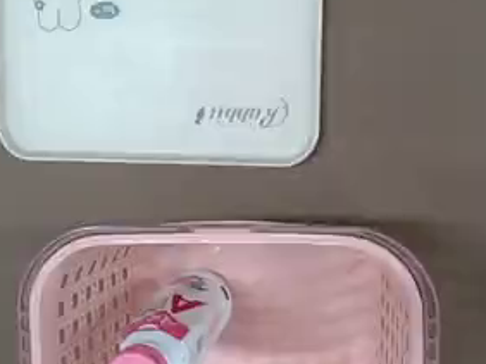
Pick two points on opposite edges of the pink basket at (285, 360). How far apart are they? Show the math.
Actual size ≈ 30.0 cm
Endpoints: (21, 360), (436, 360)
Size in the image = 436 - 21 = 415 px
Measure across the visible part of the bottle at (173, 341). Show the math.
Actual size ≈ 5.4 cm
Endpoints: (143, 315), (197, 363)
Size in the image = √((197 - 143)² + (363 - 315)²) = 72 px
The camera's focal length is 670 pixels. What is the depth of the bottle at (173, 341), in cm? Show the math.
Depth = focal length · actual size / size in the image = 670 · 5.4 / 72 = 50.3 cm
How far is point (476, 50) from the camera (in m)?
0.602
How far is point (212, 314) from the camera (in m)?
0.565
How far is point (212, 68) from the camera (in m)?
0.620
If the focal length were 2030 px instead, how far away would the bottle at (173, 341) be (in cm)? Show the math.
Depth = focal length · actual size / size in the image = 2030 · 5.4 / 72 = 152.2 cm
